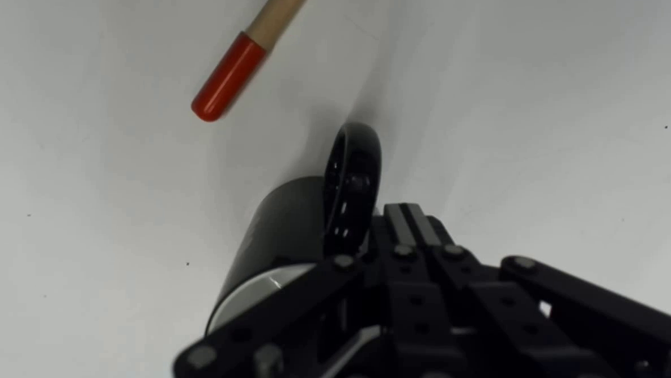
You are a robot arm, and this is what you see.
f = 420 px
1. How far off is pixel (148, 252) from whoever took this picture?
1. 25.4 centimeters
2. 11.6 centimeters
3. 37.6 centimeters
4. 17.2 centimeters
1
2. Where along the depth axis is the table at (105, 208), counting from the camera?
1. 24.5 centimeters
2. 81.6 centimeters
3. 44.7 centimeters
1
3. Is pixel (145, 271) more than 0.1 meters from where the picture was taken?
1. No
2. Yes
2
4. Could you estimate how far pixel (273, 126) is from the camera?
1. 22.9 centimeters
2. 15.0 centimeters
1
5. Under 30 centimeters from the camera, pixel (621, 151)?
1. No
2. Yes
2
